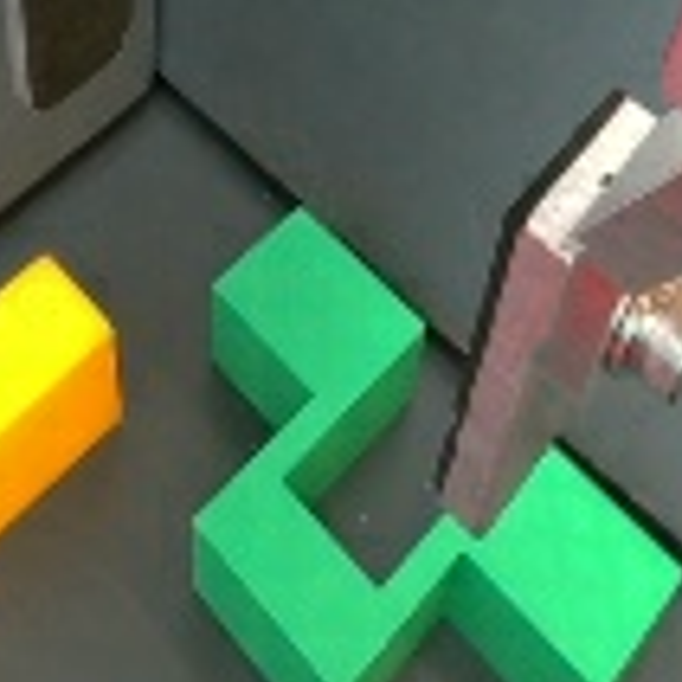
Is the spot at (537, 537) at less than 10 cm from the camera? No
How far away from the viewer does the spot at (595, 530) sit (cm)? Close to 32.0 cm.
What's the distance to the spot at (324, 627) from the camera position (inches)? 11.4 in, roughly.
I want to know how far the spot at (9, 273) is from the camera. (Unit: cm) 38.3 cm or so.
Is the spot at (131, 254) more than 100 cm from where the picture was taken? No
